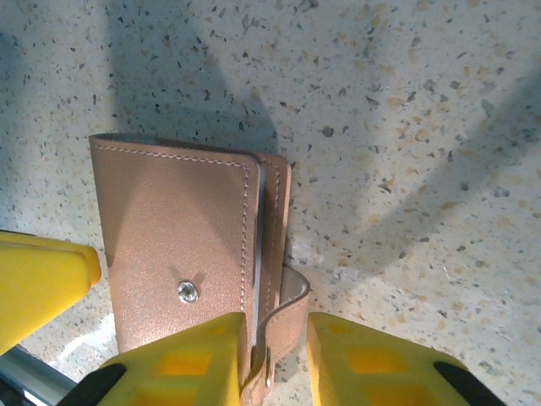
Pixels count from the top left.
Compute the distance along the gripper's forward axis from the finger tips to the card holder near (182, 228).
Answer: Depth-wise, along the approach, the card holder near (182, 228) lies in front of the fingers by 29mm.
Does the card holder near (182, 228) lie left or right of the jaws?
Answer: In this image, the card holder near (182, 228) sits on the gripper's left.
